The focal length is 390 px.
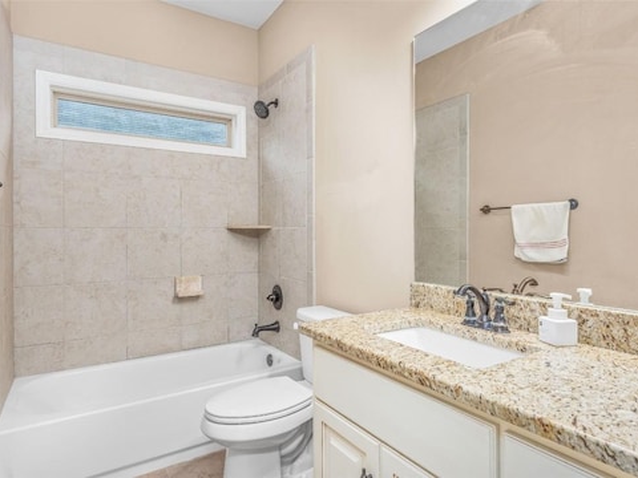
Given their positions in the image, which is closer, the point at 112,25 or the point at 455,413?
the point at 455,413

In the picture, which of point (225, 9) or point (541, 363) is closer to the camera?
point (541, 363)

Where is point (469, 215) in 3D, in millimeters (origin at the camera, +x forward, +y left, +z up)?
(1427, -550, 85)

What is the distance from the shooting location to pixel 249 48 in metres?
2.89

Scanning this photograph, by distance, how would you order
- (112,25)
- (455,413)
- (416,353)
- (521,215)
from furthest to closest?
(112,25)
(521,215)
(416,353)
(455,413)

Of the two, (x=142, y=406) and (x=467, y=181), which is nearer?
(x=467, y=181)

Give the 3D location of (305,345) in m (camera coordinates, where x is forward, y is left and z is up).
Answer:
(2.13, 0.08, -0.58)

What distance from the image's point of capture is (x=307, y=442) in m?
1.95

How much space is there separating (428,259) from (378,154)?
0.56 m

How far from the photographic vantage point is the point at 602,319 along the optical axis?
1047 millimetres

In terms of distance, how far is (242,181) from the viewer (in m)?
2.87

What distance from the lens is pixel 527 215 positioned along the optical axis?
4.08ft

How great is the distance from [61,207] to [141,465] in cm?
150

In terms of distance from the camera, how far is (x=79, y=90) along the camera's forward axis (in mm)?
2334

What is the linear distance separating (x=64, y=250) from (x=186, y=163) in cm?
91

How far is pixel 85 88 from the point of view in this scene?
2.33m

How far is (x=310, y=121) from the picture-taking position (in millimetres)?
2257

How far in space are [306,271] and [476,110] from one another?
4.23ft

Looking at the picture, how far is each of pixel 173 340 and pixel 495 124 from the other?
2.30 m

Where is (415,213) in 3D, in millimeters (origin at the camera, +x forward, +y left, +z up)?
(1644, -406, 109)

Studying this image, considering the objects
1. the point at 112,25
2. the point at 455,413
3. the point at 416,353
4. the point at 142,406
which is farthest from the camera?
the point at 112,25

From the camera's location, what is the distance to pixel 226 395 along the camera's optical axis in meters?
1.78

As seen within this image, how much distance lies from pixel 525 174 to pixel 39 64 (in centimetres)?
257
